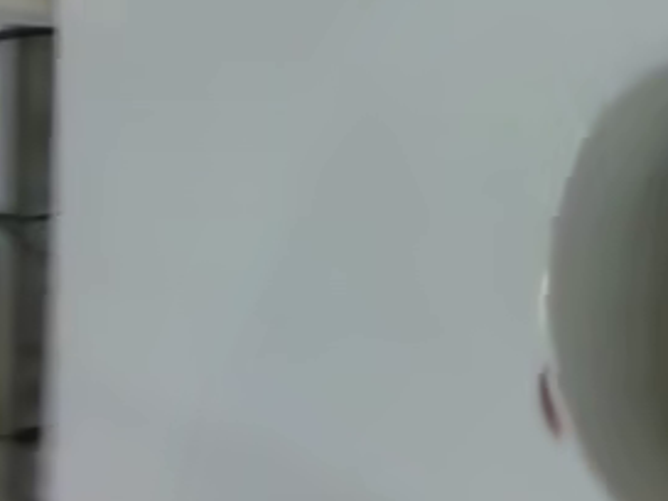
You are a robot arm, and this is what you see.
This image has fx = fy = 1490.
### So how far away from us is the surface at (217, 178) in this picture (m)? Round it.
Roughly 0.62 m

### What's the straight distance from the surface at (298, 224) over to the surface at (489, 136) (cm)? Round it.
Roughly 13 cm

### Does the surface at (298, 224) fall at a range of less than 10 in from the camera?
Nope

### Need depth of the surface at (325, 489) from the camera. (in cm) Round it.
Roughly 54 cm

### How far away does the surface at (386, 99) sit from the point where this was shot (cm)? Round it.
Roughly 49 cm

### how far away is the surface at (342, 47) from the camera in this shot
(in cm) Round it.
Roughly 52 cm

